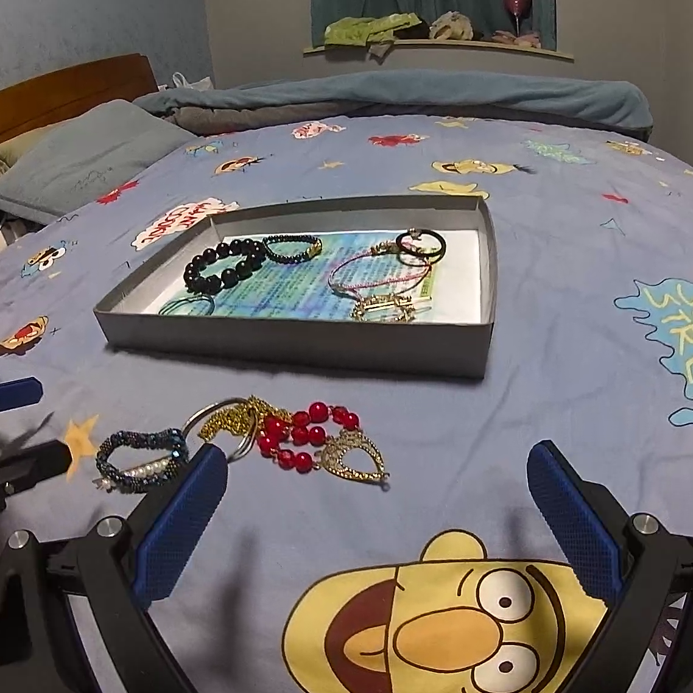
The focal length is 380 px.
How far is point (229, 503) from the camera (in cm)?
14.7
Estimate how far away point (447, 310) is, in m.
0.237
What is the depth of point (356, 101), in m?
1.005
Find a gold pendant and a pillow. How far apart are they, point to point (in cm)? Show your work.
Gold pendant: pixel (332, 455), depth ≈ 15.9 cm
Pillow: pixel (109, 144), depth ≈ 80.2 cm
Difference across the image ≈ 101.7 cm
Depth difference = 80.2 - 15.9 = 64.3 cm
Total distance = sqrt(difference across the image^2 + depth difference^2) = sqrt(101.7^2 + 64.3^2) = 120.3 cm
